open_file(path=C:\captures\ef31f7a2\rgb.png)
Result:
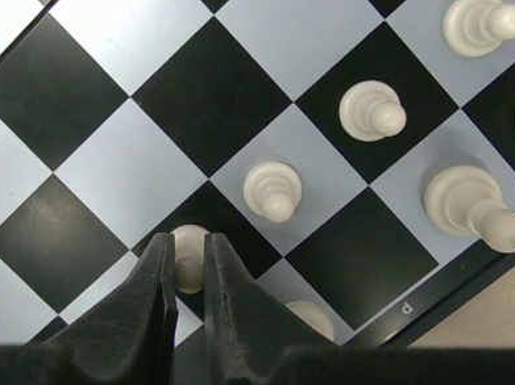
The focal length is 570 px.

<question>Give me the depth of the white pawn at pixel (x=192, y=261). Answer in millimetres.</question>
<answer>155</answer>
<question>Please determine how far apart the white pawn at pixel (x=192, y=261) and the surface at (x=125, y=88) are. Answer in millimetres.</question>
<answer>50</answer>
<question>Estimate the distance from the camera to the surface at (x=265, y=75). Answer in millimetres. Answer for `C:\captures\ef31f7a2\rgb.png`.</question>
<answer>154</answer>
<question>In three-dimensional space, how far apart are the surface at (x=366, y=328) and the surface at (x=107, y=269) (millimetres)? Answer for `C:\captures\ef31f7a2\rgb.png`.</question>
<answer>79</answer>
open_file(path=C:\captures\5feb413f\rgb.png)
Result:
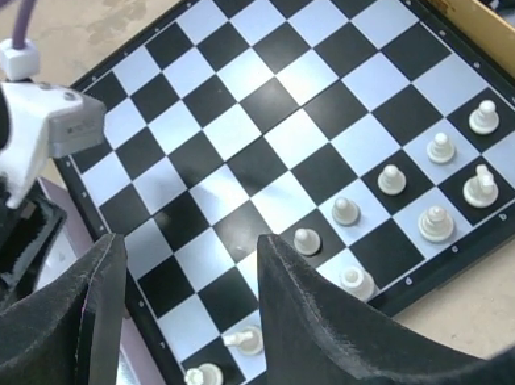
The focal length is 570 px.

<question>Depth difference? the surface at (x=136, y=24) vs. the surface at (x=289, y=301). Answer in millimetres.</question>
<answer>373</answer>
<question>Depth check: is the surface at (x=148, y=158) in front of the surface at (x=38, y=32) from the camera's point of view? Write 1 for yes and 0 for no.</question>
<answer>1</answer>
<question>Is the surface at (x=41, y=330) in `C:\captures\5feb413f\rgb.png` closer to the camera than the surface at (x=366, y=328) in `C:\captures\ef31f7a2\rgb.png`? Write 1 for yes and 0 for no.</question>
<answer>1</answer>
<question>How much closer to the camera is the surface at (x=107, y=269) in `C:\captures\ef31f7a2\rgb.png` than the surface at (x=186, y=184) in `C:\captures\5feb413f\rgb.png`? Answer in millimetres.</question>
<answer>227</answer>
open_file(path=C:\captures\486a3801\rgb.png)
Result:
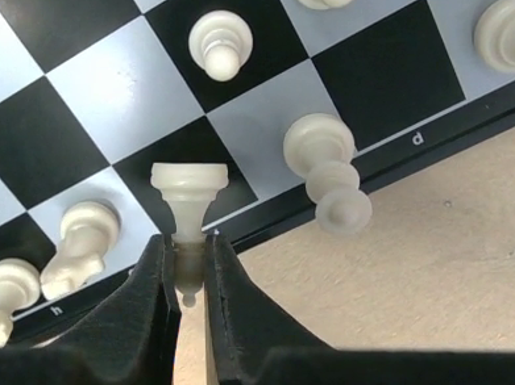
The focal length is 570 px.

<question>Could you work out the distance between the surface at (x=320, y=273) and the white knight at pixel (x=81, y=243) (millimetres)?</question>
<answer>89</answer>
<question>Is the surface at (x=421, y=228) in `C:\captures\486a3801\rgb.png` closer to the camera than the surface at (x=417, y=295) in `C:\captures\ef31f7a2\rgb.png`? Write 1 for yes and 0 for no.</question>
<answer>0</answer>
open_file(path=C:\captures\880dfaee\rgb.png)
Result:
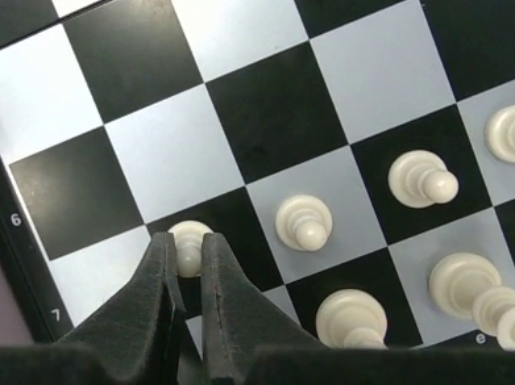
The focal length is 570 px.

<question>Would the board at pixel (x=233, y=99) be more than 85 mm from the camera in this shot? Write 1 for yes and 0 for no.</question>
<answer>1</answer>
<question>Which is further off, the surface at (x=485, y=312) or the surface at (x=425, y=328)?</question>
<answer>surface at (x=425, y=328)</answer>
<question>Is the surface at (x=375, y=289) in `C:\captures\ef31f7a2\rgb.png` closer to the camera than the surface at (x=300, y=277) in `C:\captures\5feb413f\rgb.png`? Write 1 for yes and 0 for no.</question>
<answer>0</answer>
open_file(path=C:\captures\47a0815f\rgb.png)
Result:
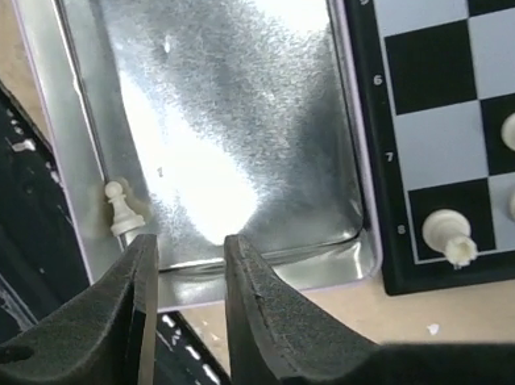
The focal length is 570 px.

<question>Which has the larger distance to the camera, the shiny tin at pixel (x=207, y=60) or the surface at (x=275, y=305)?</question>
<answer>shiny tin at pixel (x=207, y=60)</answer>
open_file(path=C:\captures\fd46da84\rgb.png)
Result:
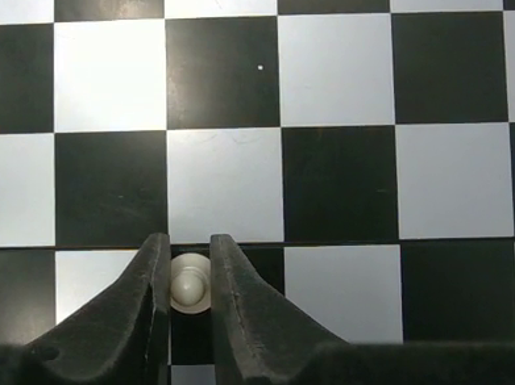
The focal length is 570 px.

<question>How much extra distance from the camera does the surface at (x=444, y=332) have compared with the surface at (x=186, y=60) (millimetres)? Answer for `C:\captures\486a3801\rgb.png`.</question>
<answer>76</answer>
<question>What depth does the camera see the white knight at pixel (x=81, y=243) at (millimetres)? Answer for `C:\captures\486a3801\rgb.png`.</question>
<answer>158</answer>
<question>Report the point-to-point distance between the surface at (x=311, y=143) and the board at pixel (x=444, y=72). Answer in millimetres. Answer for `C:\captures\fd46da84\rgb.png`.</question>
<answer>42</answer>
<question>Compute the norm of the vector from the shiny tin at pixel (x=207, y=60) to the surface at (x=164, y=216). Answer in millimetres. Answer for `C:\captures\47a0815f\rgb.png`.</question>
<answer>75</answer>
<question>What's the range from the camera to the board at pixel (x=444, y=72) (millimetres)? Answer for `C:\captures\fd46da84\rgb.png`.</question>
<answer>164</answer>
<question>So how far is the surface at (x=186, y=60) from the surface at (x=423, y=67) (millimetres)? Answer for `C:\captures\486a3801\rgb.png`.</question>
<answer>62</answer>
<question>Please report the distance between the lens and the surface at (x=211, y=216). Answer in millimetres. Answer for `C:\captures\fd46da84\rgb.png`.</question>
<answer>157</answer>
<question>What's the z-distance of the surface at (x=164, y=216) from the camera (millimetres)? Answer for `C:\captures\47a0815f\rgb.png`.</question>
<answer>266</answer>
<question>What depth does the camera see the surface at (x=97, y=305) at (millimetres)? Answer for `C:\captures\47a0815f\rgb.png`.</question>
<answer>93</answer>
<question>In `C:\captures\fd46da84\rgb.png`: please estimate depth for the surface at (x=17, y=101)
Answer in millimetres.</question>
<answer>154</answer>
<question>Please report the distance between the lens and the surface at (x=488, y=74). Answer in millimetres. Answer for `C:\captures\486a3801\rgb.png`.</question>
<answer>157</answer>
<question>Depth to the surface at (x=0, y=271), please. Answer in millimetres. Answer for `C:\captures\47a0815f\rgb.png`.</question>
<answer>277</answer>
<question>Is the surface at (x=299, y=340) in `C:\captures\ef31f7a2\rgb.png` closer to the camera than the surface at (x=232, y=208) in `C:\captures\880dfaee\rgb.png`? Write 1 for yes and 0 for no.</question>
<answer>1</answer>
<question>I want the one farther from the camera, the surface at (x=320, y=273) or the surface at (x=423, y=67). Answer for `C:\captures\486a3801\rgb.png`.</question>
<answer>surface at (x=320, y=273)</answer>
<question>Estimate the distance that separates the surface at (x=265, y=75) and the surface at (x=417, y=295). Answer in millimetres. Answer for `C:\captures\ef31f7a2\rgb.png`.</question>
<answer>77</answer>
